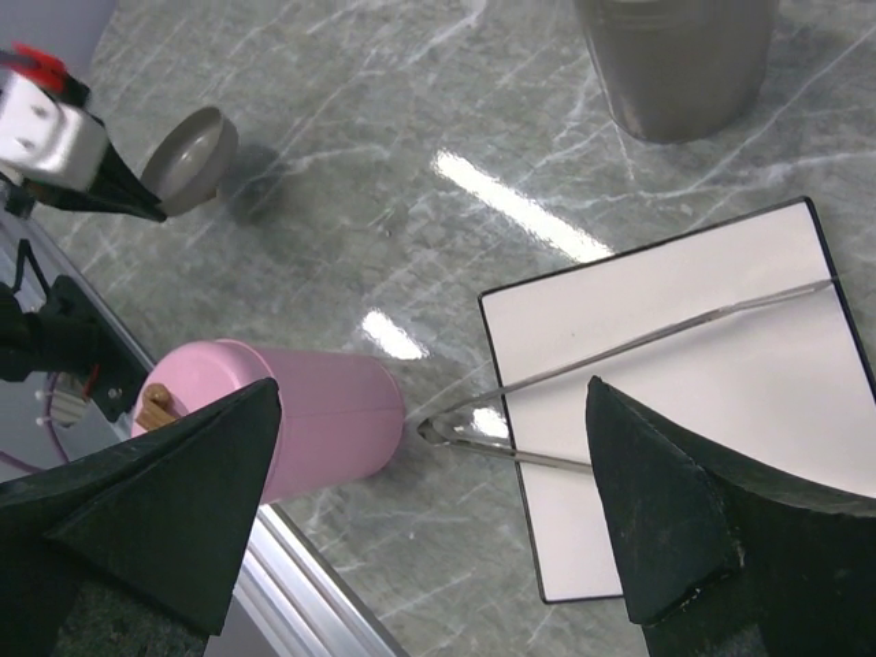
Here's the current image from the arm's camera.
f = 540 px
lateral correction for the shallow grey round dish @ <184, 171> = left
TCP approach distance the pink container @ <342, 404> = 11.1 cm
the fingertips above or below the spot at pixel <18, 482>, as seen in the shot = above
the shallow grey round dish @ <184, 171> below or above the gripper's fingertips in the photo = above
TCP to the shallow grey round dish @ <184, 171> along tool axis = 34.2 cm
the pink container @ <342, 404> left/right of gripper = left
